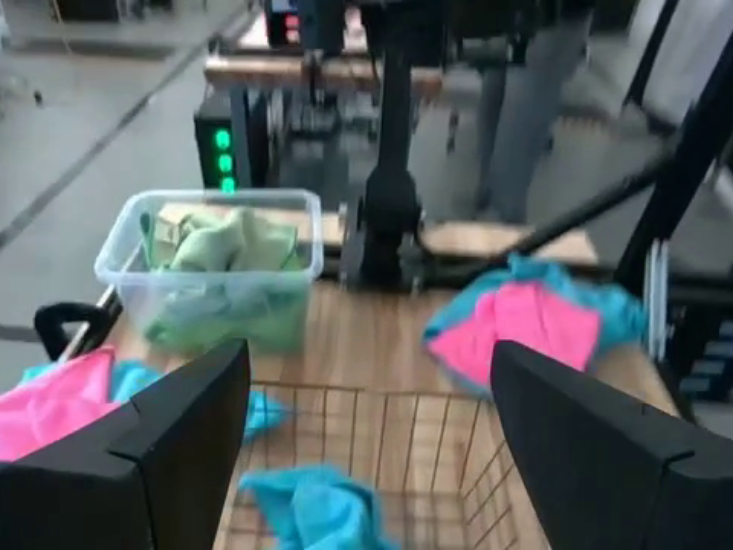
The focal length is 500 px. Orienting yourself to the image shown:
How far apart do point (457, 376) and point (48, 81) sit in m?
4.544

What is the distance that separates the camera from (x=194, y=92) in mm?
3810

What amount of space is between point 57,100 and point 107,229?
6.436ft

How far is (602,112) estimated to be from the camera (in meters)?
3.795

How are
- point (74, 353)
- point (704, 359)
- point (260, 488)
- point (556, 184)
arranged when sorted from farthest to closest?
point (556, 184)
point (704, 359)
point (74, 353)
point (260, 488)

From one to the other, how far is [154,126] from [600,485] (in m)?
3.691

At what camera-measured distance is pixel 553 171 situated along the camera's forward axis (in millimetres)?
3032

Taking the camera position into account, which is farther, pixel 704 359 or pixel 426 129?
pixel 426 129

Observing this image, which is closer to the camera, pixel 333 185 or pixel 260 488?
pixel 260 488

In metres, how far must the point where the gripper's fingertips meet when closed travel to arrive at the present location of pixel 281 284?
0.447

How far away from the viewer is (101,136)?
122.96 inches

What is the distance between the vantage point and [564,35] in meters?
1.682

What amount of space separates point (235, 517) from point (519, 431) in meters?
0.463

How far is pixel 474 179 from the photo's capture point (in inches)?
114.55

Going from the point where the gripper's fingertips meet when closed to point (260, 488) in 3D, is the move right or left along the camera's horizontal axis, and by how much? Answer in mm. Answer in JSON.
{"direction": "left", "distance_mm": 109}

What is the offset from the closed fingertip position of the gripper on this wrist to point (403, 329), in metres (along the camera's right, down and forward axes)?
(0.048, 0.055, 0.582)

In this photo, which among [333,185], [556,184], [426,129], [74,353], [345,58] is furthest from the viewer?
[426,129]

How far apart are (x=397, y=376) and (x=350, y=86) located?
3.996ft

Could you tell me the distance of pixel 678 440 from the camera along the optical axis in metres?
0.067

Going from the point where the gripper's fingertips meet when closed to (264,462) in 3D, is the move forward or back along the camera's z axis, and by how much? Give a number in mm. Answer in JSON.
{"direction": "forward", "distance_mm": 414}

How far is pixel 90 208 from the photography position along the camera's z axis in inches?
97.50

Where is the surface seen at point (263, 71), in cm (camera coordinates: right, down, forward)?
(-33.6, -65.8, 157.8)

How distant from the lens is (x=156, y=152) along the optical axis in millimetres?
2985

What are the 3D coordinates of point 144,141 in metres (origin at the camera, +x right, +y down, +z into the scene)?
(-1.437, -0.862, 3.090)

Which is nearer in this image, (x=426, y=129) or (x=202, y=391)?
(x=202, y=391)

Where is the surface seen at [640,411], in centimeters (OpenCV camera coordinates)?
(4.0, 2.0, 7.5)

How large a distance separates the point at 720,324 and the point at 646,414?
84.9cm
